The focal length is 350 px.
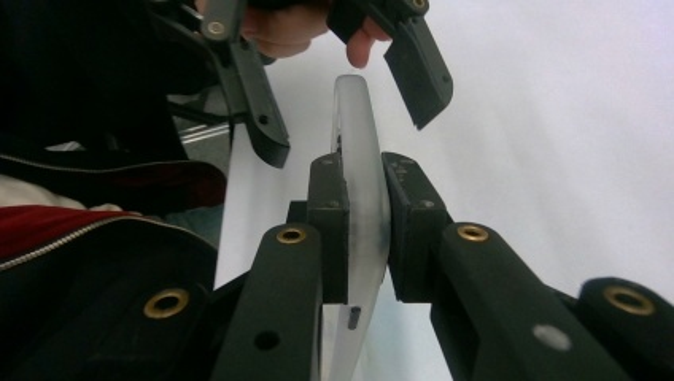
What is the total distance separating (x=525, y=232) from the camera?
0.23 meters

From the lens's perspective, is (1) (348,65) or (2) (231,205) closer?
(2) (231,205)

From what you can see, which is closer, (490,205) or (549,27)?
(490,205)

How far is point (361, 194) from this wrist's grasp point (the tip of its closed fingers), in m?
0.02

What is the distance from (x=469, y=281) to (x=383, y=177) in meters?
0.04

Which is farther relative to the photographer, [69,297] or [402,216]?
[69,297]

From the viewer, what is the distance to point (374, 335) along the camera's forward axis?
21.6 centimetres

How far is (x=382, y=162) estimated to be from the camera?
0.10 m

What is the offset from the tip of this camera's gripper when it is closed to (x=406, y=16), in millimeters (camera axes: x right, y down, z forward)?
(19, -77, 26)

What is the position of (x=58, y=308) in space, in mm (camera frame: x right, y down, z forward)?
(-188, 80, 232)

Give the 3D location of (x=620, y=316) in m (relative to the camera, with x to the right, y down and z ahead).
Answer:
(0.045, 0.020, 0.055)

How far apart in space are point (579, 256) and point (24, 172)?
0.41 meters

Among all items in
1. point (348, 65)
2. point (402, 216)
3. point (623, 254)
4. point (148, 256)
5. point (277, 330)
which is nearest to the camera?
point (277, 330)

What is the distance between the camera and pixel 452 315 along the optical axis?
0.07 metres

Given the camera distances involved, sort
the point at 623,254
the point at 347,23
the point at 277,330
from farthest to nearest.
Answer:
the point at 623,254, the point at 347,23, the point at 277,330

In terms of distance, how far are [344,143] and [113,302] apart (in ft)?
0.73

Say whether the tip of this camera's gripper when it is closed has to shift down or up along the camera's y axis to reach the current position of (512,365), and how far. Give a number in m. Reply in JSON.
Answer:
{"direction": "down", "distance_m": 0.018}

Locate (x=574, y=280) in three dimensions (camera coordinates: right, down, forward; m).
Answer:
(0.142, 0.054, 0.204)

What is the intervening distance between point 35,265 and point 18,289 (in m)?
0.01

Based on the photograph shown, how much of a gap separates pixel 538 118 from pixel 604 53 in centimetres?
9.2

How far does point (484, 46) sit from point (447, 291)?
12.97 inches

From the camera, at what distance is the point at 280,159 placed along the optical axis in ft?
0.40

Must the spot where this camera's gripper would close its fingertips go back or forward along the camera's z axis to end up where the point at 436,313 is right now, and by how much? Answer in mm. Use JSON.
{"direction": "back", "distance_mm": 34}

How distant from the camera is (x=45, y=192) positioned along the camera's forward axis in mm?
282

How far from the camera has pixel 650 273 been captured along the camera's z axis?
0.20m

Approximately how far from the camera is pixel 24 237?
0.22m

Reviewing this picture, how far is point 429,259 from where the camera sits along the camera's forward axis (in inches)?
3.13
